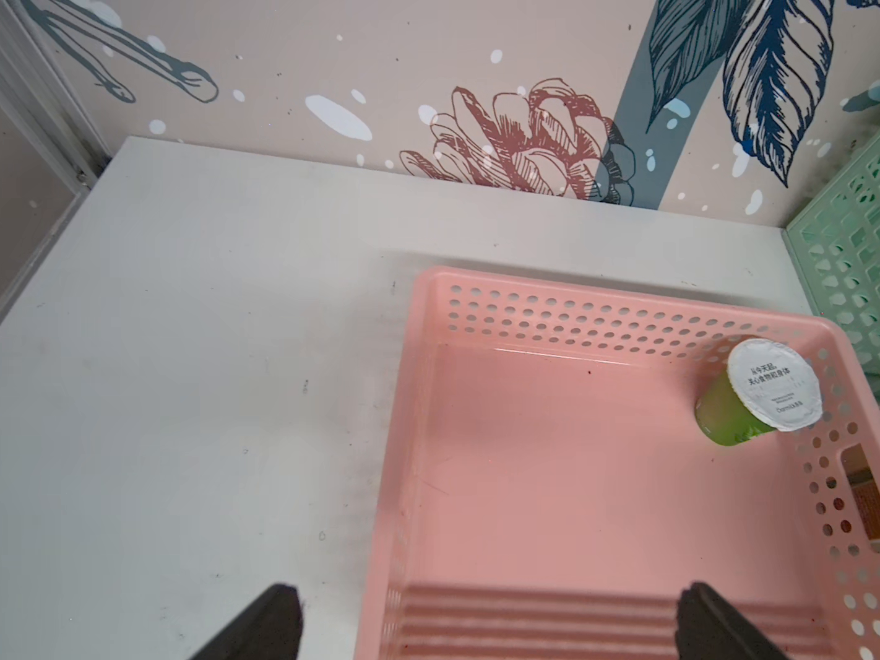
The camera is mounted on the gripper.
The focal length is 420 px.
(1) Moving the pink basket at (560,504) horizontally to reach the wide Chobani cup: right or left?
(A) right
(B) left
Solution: A
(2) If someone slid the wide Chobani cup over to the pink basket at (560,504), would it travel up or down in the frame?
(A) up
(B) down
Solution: B
